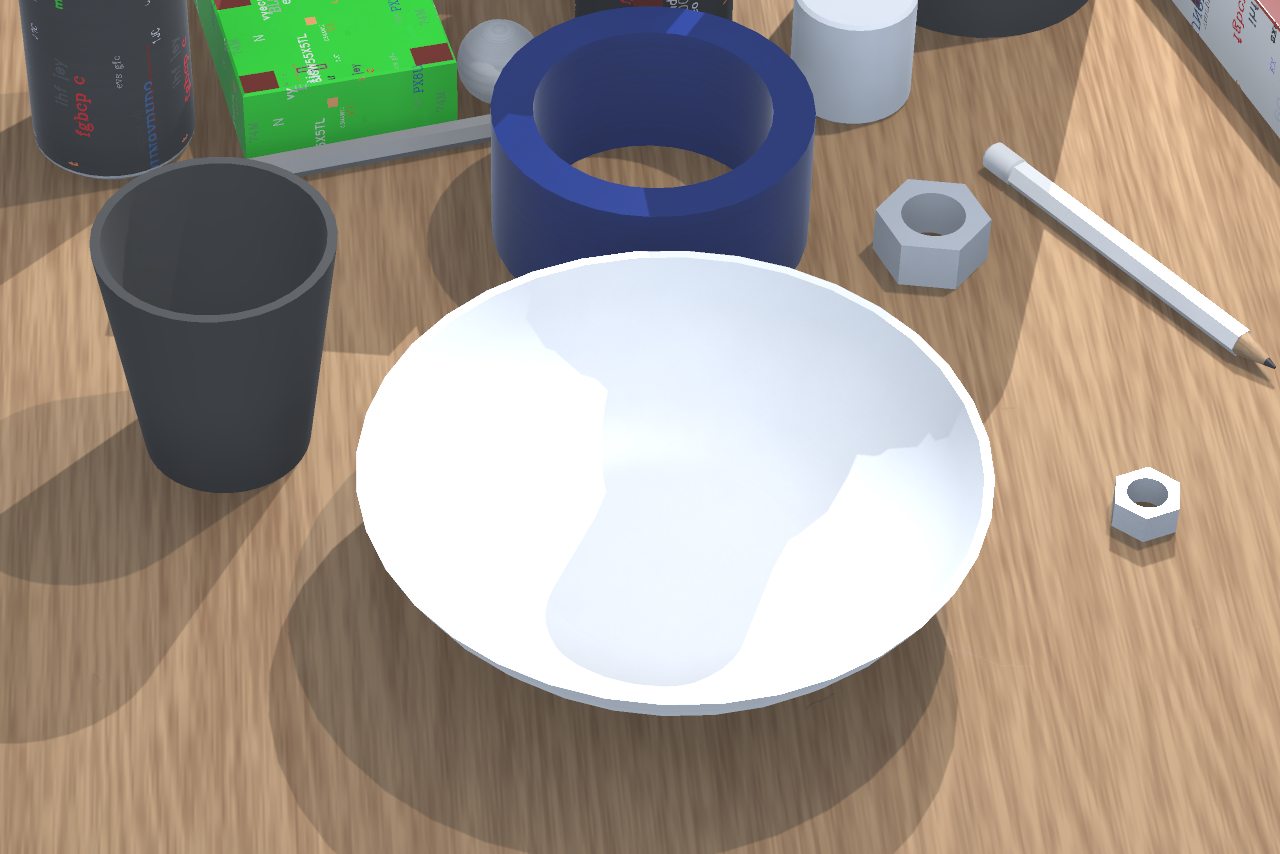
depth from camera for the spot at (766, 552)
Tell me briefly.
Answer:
I'd say 120 cm.
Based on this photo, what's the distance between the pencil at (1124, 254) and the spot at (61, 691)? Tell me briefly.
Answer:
Somewhere around 37 cm.
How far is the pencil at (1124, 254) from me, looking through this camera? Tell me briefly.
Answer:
About 129 cm from the camera.
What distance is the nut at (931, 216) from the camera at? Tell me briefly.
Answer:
Close to 130 cm.
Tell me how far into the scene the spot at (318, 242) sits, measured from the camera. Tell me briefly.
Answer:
Close to 119 cm.
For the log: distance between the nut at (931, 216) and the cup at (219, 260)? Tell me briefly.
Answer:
24 cm or so.
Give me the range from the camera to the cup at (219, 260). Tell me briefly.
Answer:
The depth is 122 cm.
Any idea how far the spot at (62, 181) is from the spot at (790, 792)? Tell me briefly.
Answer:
The distance is about 34 cm.
